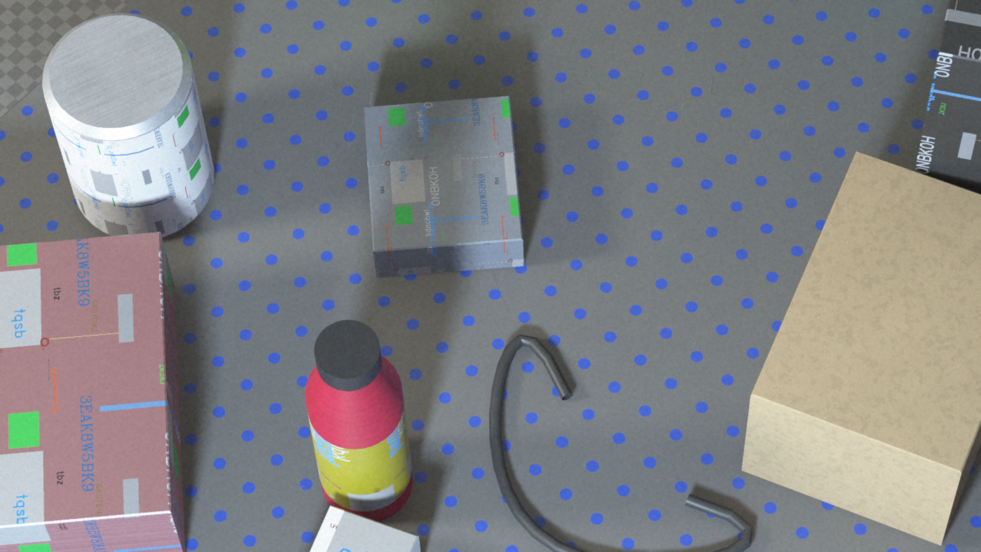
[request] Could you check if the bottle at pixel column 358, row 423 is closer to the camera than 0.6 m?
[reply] No
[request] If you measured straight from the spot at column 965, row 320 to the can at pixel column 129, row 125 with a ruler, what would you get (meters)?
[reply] 0.41 m
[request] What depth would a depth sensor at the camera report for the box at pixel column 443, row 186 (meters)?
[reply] 1.50 m
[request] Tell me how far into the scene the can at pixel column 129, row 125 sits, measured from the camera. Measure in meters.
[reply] 1.42 m
